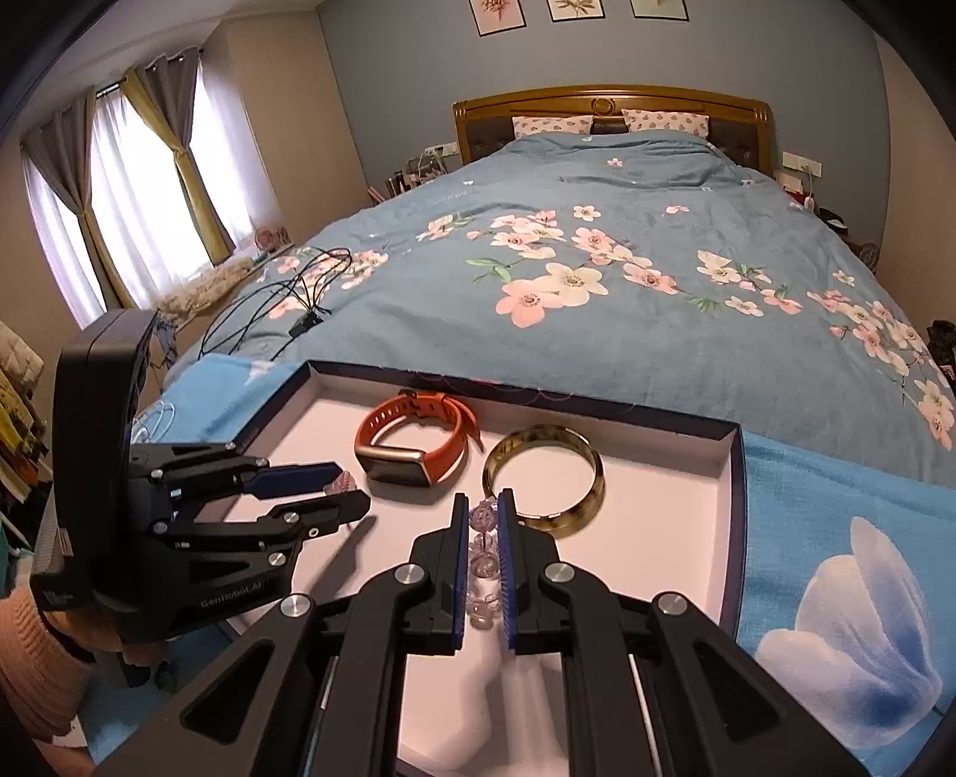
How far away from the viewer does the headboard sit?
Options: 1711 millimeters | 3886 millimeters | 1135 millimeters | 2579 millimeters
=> 1711 millimeters
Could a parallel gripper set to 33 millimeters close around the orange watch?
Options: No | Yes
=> No
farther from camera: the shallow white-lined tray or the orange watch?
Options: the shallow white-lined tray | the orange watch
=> the orange watch
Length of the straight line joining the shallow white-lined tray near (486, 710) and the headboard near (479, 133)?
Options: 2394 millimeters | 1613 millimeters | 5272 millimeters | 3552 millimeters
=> 2394 millimeters
